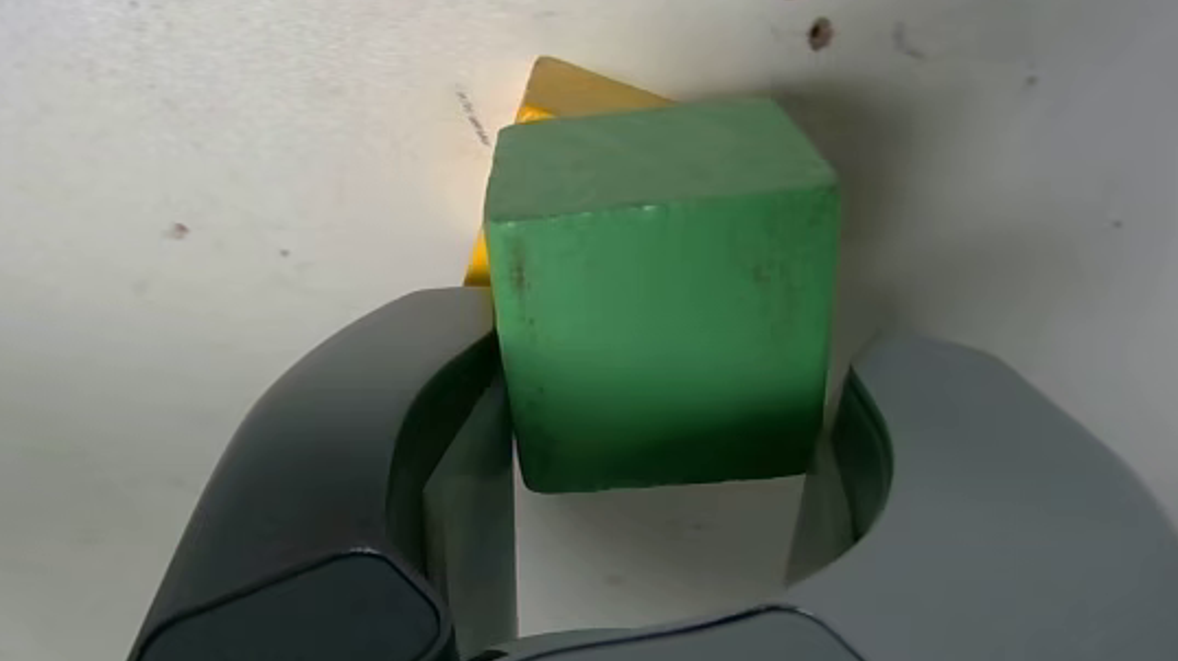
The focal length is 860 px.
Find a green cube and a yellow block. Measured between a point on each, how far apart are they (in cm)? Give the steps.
Green cube: at (662, 239), depth ≈ 9.1 cm
Yellow block: at (561, 88), depth ≈ 15.2 cm
Difference across the image ≈ 3.9 cm
Depth difference = 15.2 − 9.1 = 6.1 cm
Straight-line distance = √(difference across the image² + depth difference²) = √(3.9² + 6.1²) = 7.2 cm
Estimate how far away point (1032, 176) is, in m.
0.16
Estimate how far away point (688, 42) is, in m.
0.15
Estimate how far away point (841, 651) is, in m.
0.06
